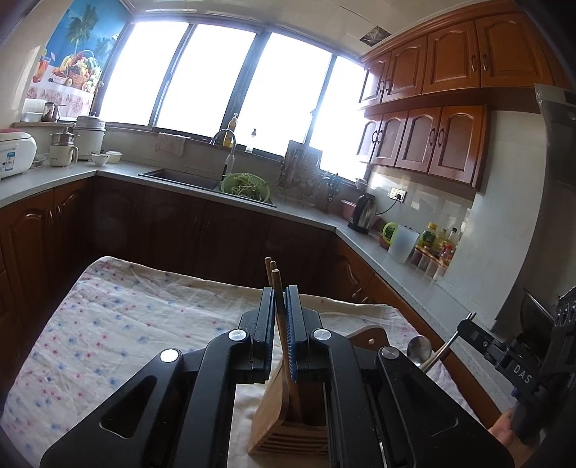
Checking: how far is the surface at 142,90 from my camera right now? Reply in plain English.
It's about 1.36 m away.
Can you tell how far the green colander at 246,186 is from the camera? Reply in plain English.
Roughly 1.36 m.
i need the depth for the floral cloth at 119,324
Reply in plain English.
It's about 0.27 m away.
